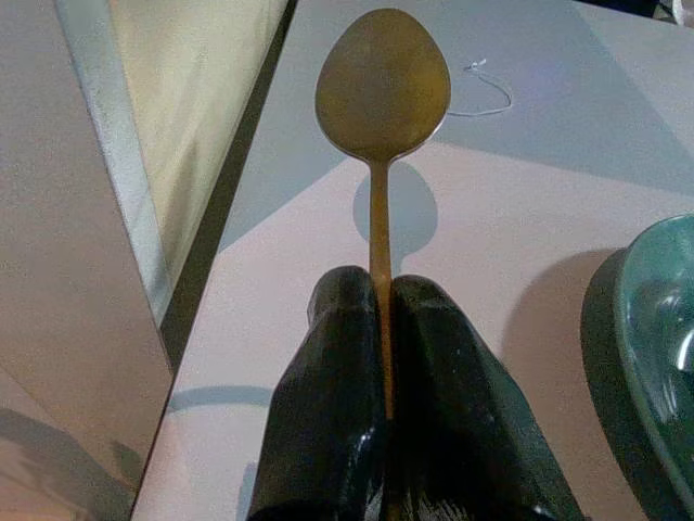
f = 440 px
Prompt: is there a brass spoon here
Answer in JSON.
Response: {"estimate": true}

